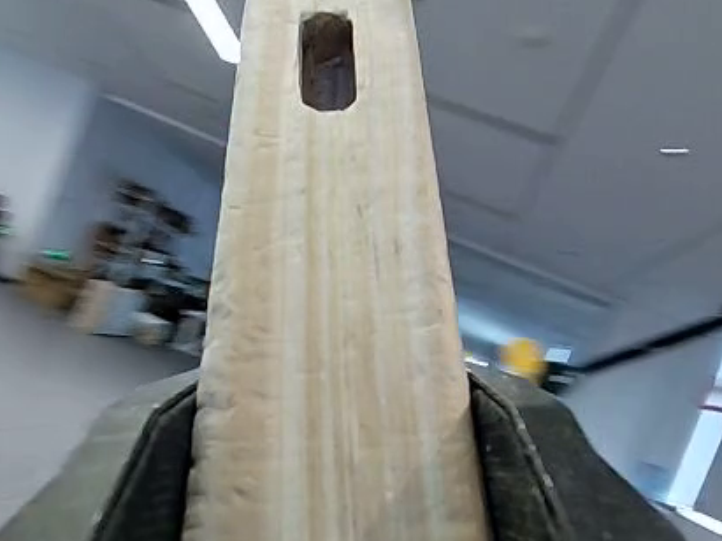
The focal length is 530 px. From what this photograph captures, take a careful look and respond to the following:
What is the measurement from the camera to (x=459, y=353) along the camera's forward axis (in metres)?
0.090

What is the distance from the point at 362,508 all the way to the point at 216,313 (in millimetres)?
41

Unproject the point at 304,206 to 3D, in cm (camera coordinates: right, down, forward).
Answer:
(-1.1, -1.2, 10.3)

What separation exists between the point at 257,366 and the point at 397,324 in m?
0.025

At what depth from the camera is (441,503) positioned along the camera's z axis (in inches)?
2.95

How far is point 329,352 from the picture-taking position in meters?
0.088

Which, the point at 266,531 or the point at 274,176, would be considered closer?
the point at 266,531

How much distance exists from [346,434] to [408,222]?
4.2 cm

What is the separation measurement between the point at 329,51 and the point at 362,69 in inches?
0.50

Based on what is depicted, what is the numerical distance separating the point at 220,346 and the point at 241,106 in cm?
5.3

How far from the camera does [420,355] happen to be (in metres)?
0.089

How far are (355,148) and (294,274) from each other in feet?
0.100

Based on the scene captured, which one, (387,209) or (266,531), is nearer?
(266,531)

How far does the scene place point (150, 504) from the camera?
0.063 meters

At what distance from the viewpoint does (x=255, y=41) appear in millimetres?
120

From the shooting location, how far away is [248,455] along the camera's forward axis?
76 millimetres

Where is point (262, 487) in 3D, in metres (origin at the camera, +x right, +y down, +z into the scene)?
(-0.014, 0.032, 0.073)

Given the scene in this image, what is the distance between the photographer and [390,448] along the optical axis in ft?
0.259

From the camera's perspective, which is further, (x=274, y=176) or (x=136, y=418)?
(x=274, y=176)

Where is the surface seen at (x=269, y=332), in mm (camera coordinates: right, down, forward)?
(-15, 10, 88)

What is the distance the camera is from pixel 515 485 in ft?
0.223
